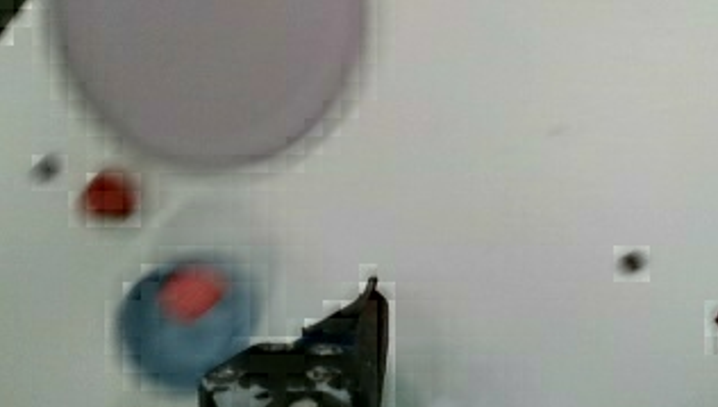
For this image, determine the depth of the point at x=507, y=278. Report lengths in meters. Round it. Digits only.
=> 0.56
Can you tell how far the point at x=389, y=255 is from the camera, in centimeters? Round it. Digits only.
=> 56
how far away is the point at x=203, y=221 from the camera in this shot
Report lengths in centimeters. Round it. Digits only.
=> 57
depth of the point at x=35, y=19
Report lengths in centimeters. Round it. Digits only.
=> 59
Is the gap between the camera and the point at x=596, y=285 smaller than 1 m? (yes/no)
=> Yes.
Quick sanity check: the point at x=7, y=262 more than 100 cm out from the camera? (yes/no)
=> No.
